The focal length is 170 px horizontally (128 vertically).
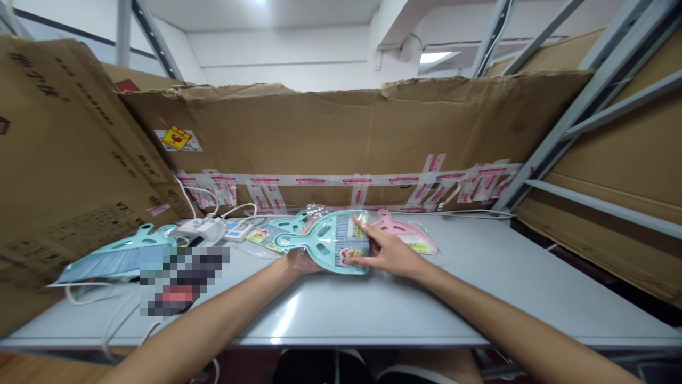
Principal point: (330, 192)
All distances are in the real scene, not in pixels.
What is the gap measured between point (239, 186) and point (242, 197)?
67 mm

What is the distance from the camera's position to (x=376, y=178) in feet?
1.567

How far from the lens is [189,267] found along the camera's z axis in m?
0.375

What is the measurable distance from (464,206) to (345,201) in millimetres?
416

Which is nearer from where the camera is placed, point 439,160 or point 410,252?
point 410,252

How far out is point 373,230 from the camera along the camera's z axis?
347mm

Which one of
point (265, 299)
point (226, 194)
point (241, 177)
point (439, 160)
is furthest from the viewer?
point (226, 194)

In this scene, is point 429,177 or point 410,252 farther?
point 429,177

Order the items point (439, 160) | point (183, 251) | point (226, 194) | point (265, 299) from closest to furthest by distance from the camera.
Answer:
1. point (265, 299)
2. point (183, 251)
3. point (439, 160)
4. point (226, 194)

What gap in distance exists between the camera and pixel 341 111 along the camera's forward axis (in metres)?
0.368

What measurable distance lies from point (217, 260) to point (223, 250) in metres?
0.033

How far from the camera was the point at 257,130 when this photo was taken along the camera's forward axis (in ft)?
1.314

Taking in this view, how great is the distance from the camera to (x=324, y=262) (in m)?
0.335

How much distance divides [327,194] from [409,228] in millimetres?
281

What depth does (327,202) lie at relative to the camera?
0.572 metres

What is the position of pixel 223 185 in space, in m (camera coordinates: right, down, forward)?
(-0.334, -0.031, 0.529)

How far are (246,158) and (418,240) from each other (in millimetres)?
543

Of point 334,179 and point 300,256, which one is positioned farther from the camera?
point 334,179

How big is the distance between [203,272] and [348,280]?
1.105 ft

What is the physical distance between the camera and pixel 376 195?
539 mm

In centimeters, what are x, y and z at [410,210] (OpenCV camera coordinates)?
(28.3, 8.2, 60.3)

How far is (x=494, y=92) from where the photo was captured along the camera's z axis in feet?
1.138

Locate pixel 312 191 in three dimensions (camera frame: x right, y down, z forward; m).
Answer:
(-0.056, -0.006, 0.529)
